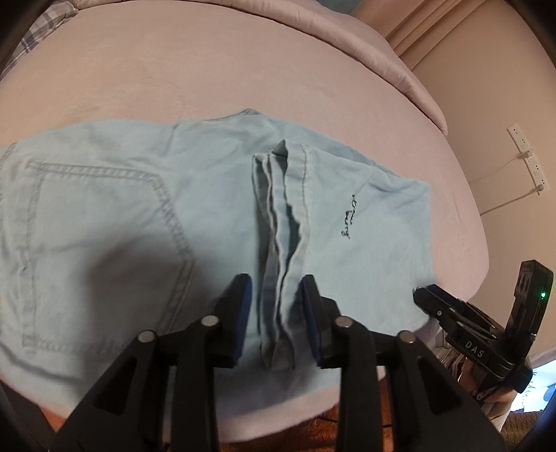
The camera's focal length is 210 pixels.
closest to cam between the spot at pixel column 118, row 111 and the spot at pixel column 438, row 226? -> It looks like the spot at pixel column 118, row 111 is nearer.
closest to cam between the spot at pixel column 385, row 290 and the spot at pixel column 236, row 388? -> It looks like the spot at pixel column 236, row 388 is nearer.
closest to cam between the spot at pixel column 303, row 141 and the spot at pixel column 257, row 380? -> It looks like the spot at pixel column 257, row 380 is nearer.
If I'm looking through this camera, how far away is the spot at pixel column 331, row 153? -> About 0.175 m from the camera.
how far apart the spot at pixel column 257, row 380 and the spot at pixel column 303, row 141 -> Just about 0.174 m.
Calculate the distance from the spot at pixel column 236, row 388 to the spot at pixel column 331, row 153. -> My estimate is 0.188 m.
